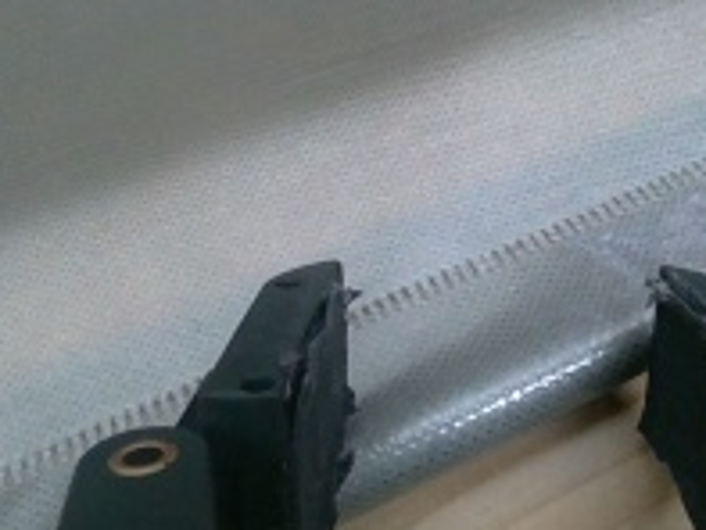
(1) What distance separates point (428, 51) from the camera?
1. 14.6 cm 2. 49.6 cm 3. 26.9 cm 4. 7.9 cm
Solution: 1
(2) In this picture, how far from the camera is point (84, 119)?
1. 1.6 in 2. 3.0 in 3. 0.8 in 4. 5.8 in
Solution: 4
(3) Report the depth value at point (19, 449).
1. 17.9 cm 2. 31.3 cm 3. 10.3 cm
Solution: 3
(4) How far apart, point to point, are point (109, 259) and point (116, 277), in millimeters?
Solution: 5 mm
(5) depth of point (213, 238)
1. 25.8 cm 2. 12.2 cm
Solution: 2
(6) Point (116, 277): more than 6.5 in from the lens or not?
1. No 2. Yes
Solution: 1
